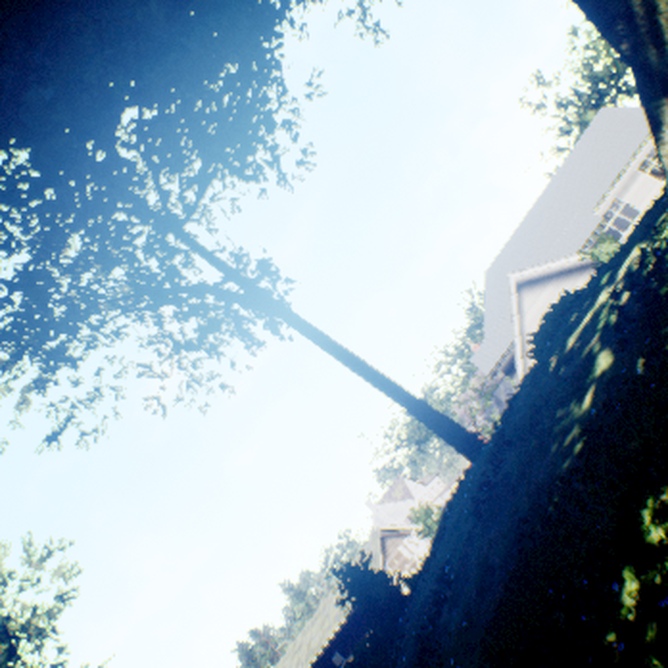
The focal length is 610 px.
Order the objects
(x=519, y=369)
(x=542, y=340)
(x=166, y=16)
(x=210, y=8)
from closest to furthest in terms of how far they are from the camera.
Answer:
(x=166, y=16) → (x=542, y=340) → (x=210, y=8) → (x=519, y=369)

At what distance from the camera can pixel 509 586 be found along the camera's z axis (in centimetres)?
807

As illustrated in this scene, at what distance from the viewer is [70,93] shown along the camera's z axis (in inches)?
641

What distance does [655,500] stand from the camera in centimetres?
592

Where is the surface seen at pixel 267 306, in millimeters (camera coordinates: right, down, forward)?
(-2337, -1004, 21141)

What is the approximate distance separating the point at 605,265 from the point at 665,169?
3.30m

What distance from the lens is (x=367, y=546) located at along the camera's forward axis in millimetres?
52303

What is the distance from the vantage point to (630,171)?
42878 mm

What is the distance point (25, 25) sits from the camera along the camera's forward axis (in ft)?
25.4

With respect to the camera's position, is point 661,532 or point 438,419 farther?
point 438,419

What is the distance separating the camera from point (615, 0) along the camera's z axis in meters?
7.73

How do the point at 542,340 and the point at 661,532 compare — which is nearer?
the point at 661,532

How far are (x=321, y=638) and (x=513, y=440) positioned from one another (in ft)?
144

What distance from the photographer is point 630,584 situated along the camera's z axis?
5.76 m

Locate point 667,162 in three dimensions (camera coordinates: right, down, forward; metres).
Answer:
(4.08, -2.14, 7.71)

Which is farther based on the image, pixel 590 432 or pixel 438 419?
pixel 438 419

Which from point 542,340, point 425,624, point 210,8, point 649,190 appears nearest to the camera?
point 425,624

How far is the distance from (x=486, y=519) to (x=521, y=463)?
119cm

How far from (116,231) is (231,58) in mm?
6701

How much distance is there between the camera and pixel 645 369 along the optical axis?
23.0ft

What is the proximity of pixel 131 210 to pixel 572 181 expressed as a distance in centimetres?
3753

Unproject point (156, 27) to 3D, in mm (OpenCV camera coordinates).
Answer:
(-4648, -8000, 15290)

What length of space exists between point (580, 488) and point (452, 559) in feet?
16.1
